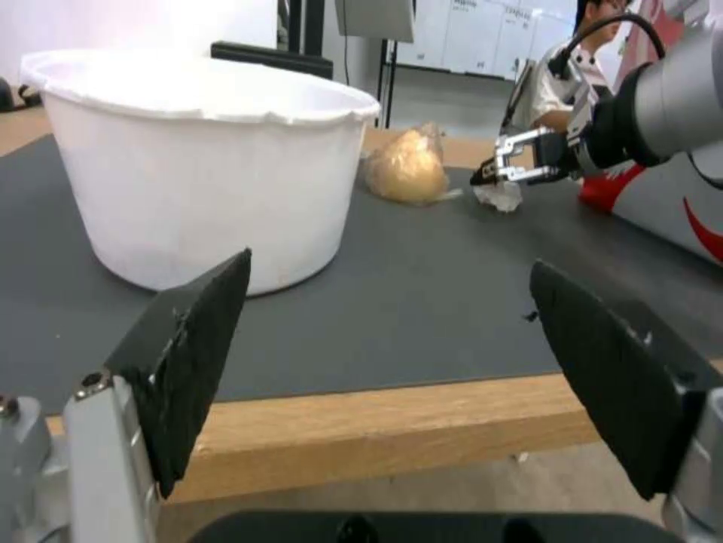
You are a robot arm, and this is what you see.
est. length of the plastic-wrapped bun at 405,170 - 90 millimeters
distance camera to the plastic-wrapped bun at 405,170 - 413 millimeters
